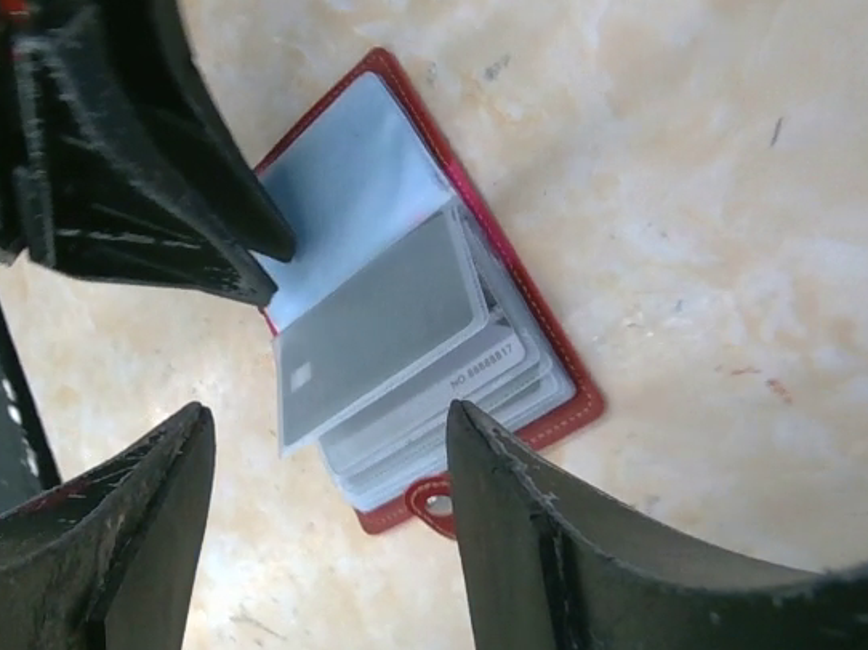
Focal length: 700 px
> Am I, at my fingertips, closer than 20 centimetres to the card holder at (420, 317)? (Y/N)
Y
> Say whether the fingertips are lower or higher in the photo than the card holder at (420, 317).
lower
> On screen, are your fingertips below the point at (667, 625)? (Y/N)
N
